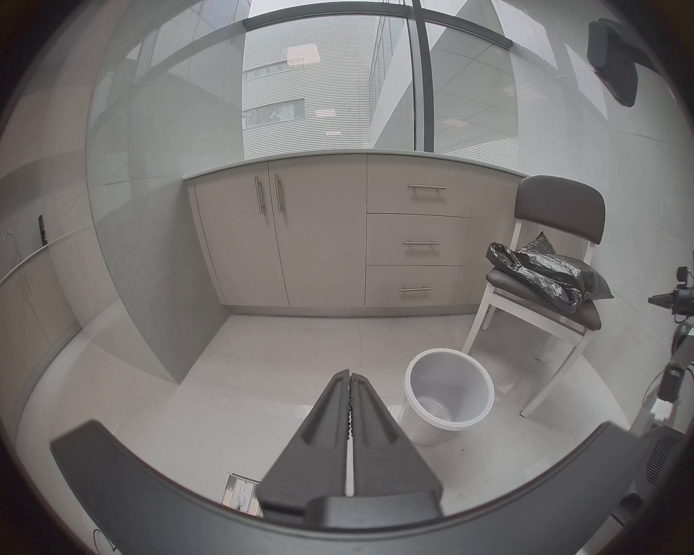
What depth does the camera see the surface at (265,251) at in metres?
0.776 meters

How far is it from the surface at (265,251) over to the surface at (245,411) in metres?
0.641 meters

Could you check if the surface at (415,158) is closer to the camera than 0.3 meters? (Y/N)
N

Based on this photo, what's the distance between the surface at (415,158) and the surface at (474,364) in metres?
0.704 meters

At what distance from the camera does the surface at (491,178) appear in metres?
0.600 meters

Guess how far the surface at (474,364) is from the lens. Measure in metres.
0.423 meters

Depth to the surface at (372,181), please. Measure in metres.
0.641 meters

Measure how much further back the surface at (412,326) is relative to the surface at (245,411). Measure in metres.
0.397 meters

